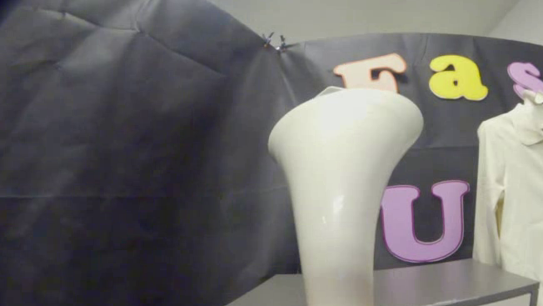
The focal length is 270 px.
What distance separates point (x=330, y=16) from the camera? approximately 73.9 inches
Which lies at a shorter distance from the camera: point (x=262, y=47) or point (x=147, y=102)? point (x=147, y=102)
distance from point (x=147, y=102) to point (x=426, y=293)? approximately 26.7 inches
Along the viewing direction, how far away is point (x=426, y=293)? approximately 12.5 inches
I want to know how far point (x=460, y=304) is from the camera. approximately 9.6 inches
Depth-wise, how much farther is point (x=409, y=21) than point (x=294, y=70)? approximately 27.3 inches
